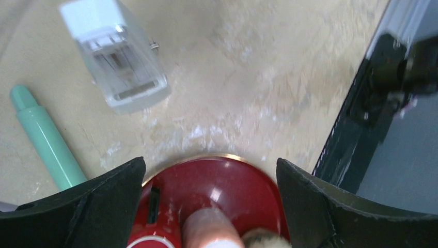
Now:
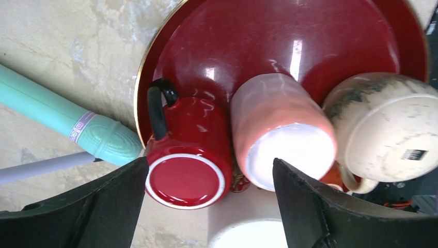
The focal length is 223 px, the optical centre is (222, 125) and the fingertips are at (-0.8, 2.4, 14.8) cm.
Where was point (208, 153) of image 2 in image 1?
[173, 244]
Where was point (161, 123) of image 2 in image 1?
[153, 214]
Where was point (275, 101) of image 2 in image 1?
[219, 225]
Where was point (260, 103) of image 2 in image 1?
[210, 224]
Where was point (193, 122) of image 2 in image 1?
[167, 222]
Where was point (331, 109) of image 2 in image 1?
[244, 243]
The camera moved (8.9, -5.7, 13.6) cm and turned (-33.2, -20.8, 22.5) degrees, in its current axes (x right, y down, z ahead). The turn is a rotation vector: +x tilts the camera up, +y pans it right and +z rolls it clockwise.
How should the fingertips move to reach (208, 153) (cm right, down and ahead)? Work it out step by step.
Match in image 1: (173, 244)
Lens distortion: small
Corrected for the turn = (173, 244) rotated by (33.2, 20.8, -22.5) degrees = (276, 100)
Shift in x = 276 − 208 = 68 px
Pixels from centre = 276 − 222 = 54 px
Depth = (focal length × move right − pixels from centre × move ahead) ÷ shift = (223 × 8.9 − 54 × 13.6) ÷ 68 = (1984.7 − 734.4) ÷ 68 = 1250.3 ÷ 68 = 18.4 cm
Right of the camera = (x − centre x) × depth ÷ focal length = (208 − 222) × 18.4 ÷ 223 = -1.2 cm
Down from the camera = (y − centre y) × depth ÷ focal length = (153 − 125) × 18.4 ÷ 223 = 2.3 cm
Offset = (right, down, depth) − fingertips = (-1.2, 2.3, 18.4) − (-0.8, 2.4, 14.8) = (-0.4, -0.1, 3.6) cm
Between the fingers? no
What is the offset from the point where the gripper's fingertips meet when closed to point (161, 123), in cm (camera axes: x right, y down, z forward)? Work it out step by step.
Match in image 1: (153, 214)
Lens distortion: small
Corrected for the turn = (153, 214) rotated by (33.2, 20.8, -22.5) degrees = (249, 83)
Shift in x = 249 − 161 = 88 px
Pixels from centre = 249 − 222 = 27 px
Depth = (focal length × move right − pixels from centre × move ahead) ÷ shift = (223 × 8.9 − 27 × 13.6) ÷ 88 = (1984.7 − 367.2) ÷ 88 = 1617.5 ÷ 88 = 18.4 cm
Right of the camera = (x − centre x) × depth ÷ focal length = (161 − 222) × 18.4 ÷ 223 = -5.0 cm
Down from the camera = (y − centre y) × depth ÷ focal length = (123 − 125) × 18.4 ÷ 223 = -0.2 cm
Offset = (right, down, depth) − fingertips = (-5.0, -0.2, 18.4) − (-0.8, 2.4, 14.8) = (-4.2, -2.6, 3.6) cm
Between the fingers? no
